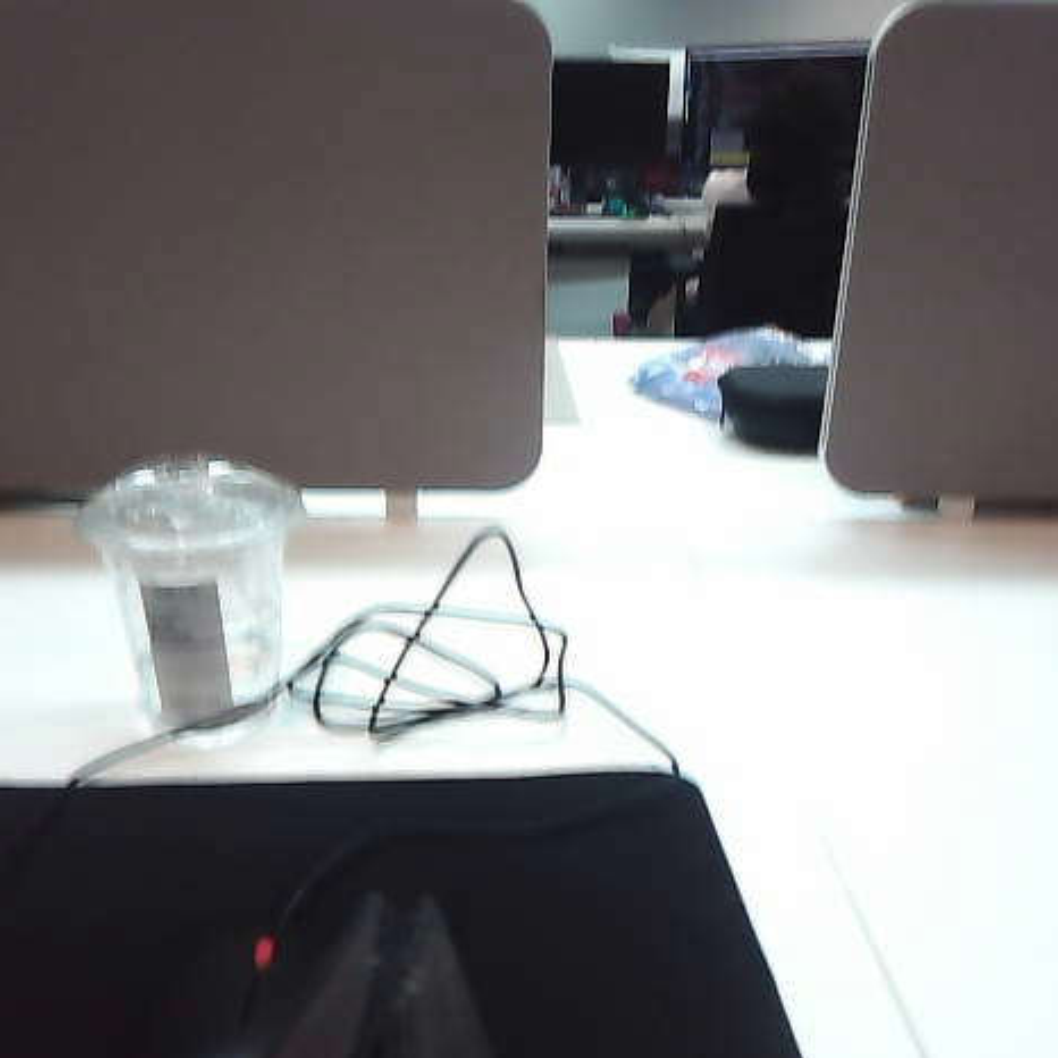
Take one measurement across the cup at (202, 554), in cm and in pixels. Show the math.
True size ≈ 11.8 cm
Opposite edges: (173, 459), (248, 702)
Apparent size = √((248 - 173)² + (702 - 459)²) = 254 px
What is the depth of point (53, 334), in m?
0.703
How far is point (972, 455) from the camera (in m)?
0.729
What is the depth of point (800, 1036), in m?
0.316
